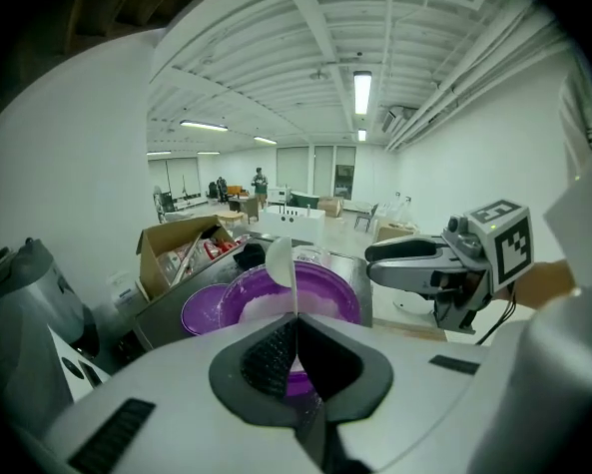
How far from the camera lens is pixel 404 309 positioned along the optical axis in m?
1.50

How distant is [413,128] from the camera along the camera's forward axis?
2078mm

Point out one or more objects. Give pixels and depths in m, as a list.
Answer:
- white scoop (281, 263): 0.124 m

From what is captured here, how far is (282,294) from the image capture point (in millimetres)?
255

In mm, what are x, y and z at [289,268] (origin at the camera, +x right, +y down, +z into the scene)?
(-6, 26, 121)

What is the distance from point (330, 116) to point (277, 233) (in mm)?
3045

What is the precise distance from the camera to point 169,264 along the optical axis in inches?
26.98

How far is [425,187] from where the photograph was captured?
2.30 meters

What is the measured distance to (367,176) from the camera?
4.57m

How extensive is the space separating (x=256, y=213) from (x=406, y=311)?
4.18 m

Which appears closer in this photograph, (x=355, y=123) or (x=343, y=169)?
(x=355, y=123)

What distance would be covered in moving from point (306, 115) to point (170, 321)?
4.17 meters

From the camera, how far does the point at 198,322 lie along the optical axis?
27.6cm

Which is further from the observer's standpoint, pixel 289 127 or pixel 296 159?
pixel 296 159

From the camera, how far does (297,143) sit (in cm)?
475.7

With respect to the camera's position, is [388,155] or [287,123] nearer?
[287,123]

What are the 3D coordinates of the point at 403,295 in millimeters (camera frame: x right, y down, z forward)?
(1257, 683, 1480)

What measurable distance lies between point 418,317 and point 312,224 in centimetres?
229.8
